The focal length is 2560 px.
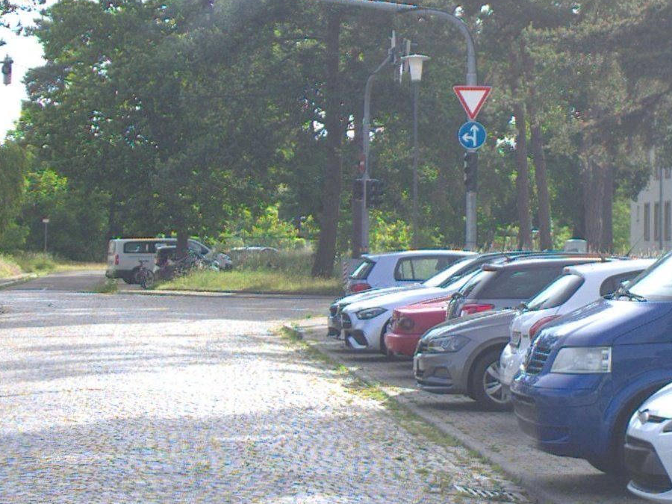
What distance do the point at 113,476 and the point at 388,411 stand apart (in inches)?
318

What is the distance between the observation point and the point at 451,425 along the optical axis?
23.3m

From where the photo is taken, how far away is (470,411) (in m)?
24.7

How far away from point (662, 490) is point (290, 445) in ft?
17.2

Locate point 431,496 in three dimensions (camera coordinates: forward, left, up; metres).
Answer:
(16.57, -0.62, -1.57)

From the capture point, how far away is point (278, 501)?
15.7 metres

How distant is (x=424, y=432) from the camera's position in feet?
72.4

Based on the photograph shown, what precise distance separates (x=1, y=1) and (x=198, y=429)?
3687cm

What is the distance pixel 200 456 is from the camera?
720 inches

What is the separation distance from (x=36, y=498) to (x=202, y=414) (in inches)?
301

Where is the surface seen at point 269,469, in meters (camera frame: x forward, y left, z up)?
(17.69, 0.46, -1.50)

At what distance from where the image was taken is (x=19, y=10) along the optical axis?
5681cm

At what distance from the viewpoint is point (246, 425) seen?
70.7 feet

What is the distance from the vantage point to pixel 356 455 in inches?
753

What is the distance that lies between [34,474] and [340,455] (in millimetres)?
2988

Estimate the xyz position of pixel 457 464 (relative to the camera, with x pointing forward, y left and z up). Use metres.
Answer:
(19.08, -0.90, -1.57)

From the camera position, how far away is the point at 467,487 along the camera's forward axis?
17271 millimetres
